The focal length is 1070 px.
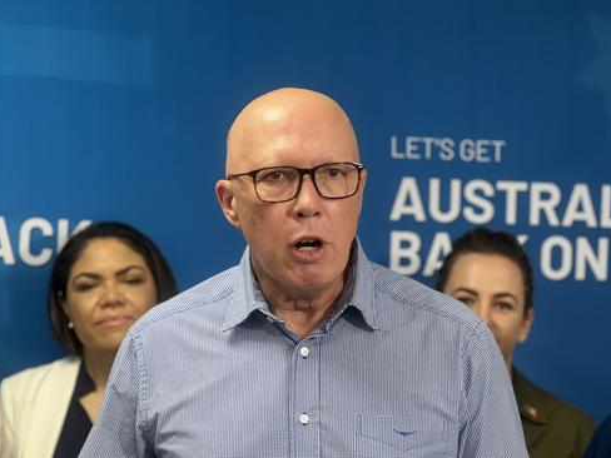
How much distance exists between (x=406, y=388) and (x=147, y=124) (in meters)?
1.79

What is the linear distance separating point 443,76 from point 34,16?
140cm

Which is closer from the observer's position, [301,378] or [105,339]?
[301,378]

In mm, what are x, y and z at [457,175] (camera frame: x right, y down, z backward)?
(534, -187, -3741)

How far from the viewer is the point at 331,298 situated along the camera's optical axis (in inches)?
85.7

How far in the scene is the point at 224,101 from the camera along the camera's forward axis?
363 cm

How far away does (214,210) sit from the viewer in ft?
12.0

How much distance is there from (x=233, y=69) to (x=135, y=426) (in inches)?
69.1

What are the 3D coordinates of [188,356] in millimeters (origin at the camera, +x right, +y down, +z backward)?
(-235, 256, -2150)

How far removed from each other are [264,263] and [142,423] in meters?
0.40

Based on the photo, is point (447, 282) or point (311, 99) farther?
point (447, 282)

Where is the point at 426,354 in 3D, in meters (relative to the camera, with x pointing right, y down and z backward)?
(0.24, 0.25, -2.12)

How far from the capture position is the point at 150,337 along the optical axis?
85.8 inches

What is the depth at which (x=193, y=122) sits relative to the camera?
3.62 metres

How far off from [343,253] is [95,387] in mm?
1680

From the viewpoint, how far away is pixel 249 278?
2.19 m

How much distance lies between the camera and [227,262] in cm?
369

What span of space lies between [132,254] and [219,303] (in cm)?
132

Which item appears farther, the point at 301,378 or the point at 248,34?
the point at 248,34

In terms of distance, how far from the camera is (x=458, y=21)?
147 inches

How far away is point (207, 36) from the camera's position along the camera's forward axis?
362 cm
